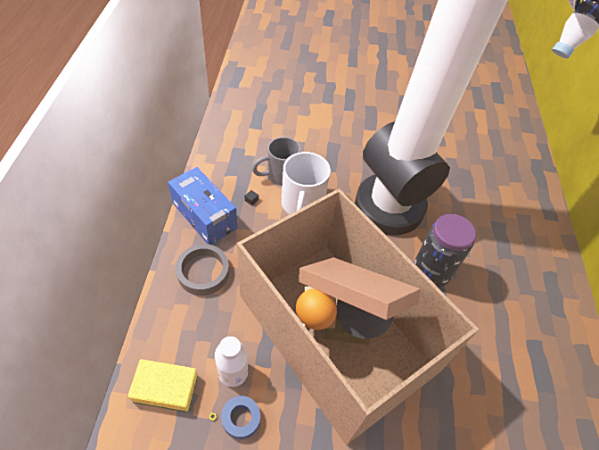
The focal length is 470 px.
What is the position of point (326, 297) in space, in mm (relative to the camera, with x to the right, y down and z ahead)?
(39, 107, 697)

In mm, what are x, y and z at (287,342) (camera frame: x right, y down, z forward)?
(-19, 181, 725)

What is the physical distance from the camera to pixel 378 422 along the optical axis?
736 mm

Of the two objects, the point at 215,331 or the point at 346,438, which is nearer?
the point at 346,438

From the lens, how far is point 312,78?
48.69 inches

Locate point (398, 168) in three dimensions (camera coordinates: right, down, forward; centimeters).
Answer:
(17.2, -9.8, 83.1)

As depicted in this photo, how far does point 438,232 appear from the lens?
791 millimetres

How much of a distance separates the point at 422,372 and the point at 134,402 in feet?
1.43

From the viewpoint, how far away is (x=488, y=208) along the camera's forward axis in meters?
1.01

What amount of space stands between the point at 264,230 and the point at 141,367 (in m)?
0.29

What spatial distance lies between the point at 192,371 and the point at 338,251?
1.114 feet

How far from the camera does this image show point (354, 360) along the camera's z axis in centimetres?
78.9

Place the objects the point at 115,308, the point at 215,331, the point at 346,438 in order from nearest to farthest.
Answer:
the point at 346,438 → the point at 215,331 → the point at 115,308

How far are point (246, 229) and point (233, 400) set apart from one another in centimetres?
33.7

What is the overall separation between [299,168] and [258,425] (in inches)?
19.48

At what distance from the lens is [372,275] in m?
0.71

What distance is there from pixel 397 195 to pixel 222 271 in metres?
0.34

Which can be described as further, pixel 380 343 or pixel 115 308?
pixel 115 308

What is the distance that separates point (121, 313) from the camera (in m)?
1.36

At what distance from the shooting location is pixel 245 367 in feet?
2.35

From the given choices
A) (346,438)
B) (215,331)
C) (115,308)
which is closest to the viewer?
(346,438)

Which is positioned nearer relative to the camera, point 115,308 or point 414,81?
point 414,81

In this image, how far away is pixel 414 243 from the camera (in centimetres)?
94.4
